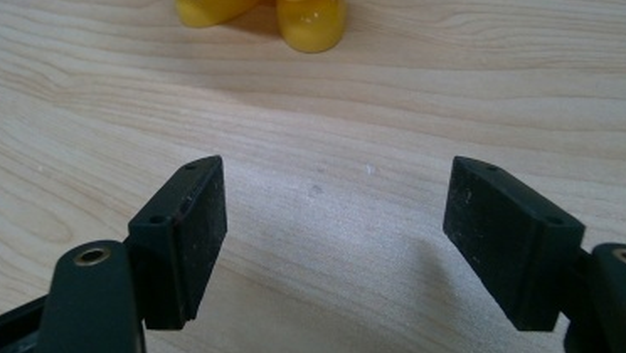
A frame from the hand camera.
**How far away does point (24, 180) sit from the point where this was shot? (in inches)**
5.5

**What depth does the camera see point (253, 229) at? (in inches)**
4.9

**Less than 4 inches from the camera: is that where point (128, 195) is? Reply YES or NO.**
NO

**Point (53, 258) is how far from point (24, 180)? (in inches)**
1.6

**From the camera's point of view, is point (480, 96) or point (53, 258) farther away?**
point (480, 96)

**Tell me how far into the scene point (589, 108) sits, measured from the camera. (in inches)**
5.5

**Can you tell if point (95, 214) is more than 2.4 inches away from the camera? Reply YES or NO.**
YES

